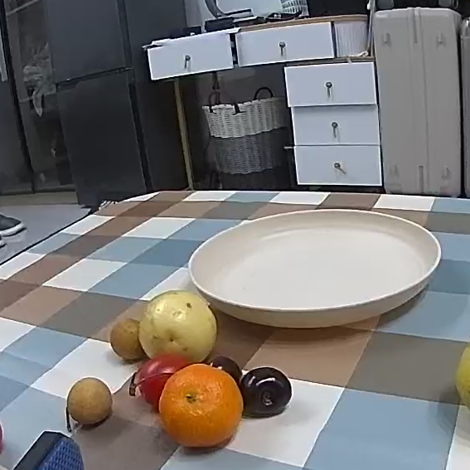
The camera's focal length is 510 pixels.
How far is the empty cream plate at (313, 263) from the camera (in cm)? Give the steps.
Physical span ≈ 20.9 cm
Edge pixels: (187, 269), (436, 269)
Span in the image = 436 − 187 = 249 px
Depth = focal length × physical span / span in the image = 510 × 20.9 / 249 = 42.8 cm
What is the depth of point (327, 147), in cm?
209.6
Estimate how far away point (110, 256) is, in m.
0.56
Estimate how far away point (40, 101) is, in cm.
266.4
